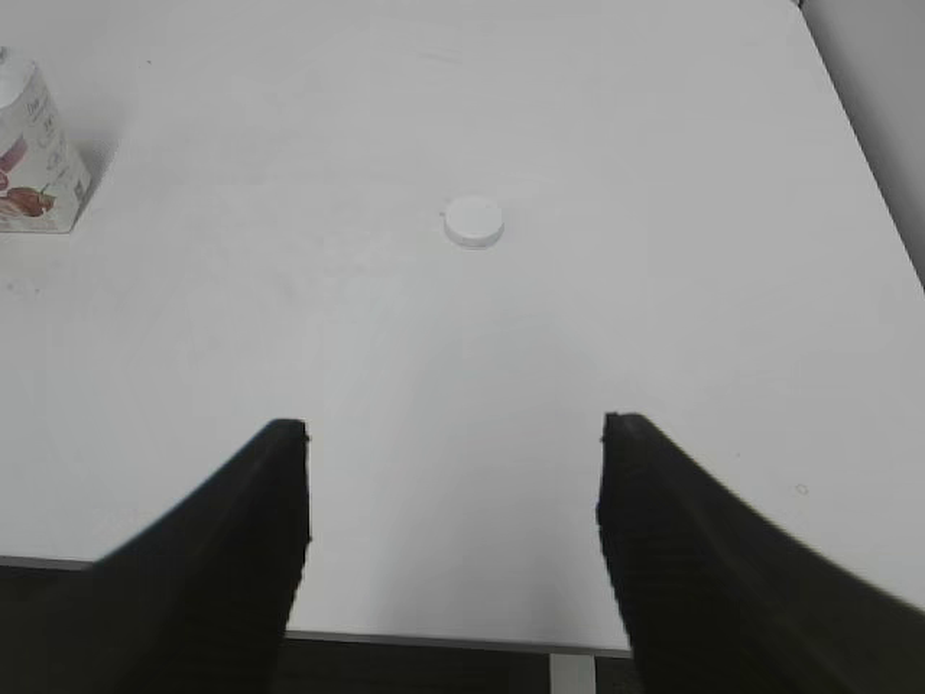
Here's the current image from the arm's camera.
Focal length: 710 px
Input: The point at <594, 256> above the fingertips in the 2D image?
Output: yes
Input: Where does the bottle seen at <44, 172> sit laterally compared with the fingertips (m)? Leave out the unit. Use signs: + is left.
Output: 0.233
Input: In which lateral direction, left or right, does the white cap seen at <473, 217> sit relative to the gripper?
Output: right
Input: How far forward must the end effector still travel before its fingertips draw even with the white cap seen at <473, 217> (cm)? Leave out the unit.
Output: 35.9
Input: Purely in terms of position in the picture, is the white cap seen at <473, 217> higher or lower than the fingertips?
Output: higher
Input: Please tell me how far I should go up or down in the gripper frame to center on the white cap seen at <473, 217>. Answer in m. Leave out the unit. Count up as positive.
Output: -0.060
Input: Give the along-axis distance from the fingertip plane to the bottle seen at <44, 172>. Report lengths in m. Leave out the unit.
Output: 0.318
